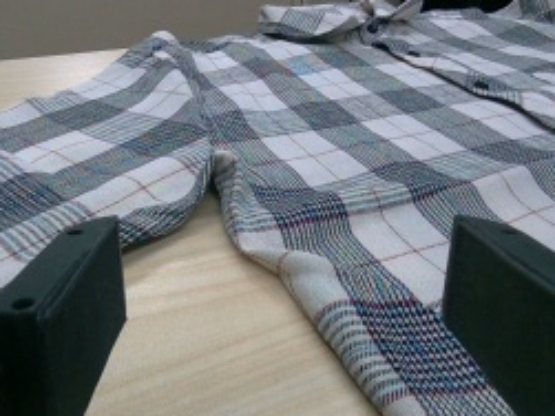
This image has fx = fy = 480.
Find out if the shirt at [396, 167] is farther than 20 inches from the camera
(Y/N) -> N
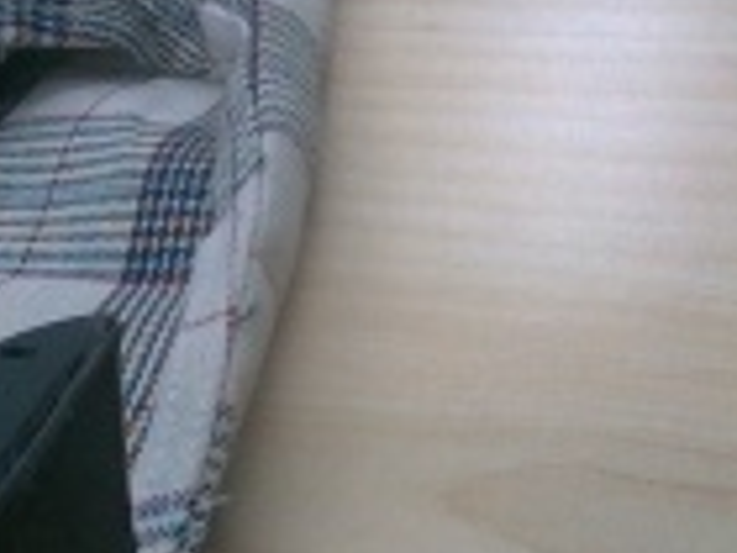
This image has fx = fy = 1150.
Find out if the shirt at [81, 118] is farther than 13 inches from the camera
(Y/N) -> N
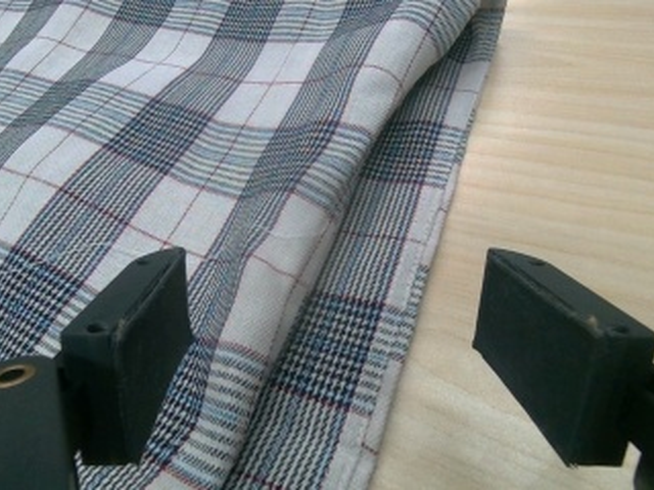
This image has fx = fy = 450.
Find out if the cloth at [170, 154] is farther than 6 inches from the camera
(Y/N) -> Y
